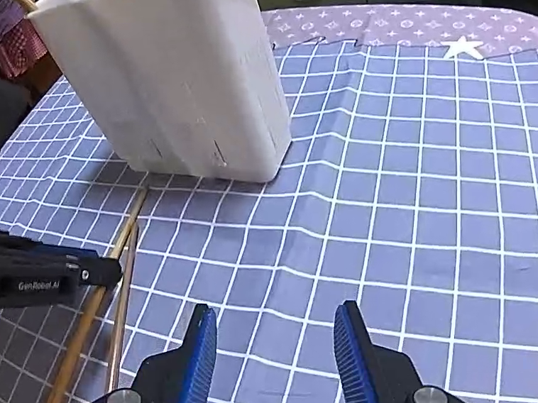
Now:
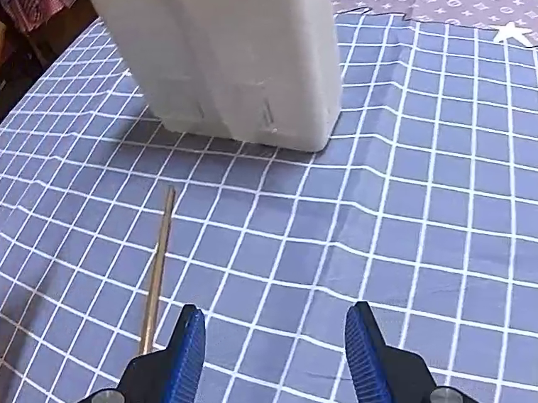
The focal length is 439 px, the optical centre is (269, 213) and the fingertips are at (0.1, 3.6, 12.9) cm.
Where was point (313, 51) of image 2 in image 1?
[247, 88]
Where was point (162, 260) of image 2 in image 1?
[127, 291]
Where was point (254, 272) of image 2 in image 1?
[209, 299]
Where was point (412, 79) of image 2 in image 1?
[361, 104]
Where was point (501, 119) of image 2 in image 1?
[449, 134]
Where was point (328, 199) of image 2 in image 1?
[277, 226]
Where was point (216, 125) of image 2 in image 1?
[174, 162]
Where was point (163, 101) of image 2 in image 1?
[123, 143]
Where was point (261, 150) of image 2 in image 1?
[217, 183]
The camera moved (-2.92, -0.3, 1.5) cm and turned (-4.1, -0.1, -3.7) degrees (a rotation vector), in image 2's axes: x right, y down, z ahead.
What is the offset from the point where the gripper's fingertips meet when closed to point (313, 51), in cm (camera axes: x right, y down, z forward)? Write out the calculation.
In image 1: (247, 88)
Lens distortion: small
With the camera's turn undone = (247, 88) rotated by (4.1, 0.1, 3.7) degrees = (257, 52)
Shift in x = 257 - 313 = -56 px
Pixels from centre = 257 - 269 = -12 px
Depth = (focal length * move right - pixels from centre * move ahead) / shift = (439 * (-2.92) - (-12) * 1.5) / (-56) = (-1281.88 - (-18)) / (-56) = -1263.88 / (-56) = 22.6 cm
Right of the camera ≈ 2.4 cm
Down from the camera ≈ -8.8 cm
Offset = (right, down, depth) - fingertips = (2.4, -8.8, 22.6) - (0.1, 3.6, 12.9) = (2.3, -12.4, 9.7) cm
Between the fingers? no
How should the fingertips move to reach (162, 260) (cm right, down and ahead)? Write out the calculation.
In image 1: (127, 291)
Lens distortion: too large to triangulate
Depth by eye ≈ 25.8 cm
Right of the camera ≈ -6.4 cm
Down from the camera ≈ 2.9 cm
Offset = (right, down, depth) - fingertips = (-6.4, 2.9, 25.8) - (0.1, 3.6, 12.9) = (-6.5, -0.7, 12.9) cm
Between the fingers? no
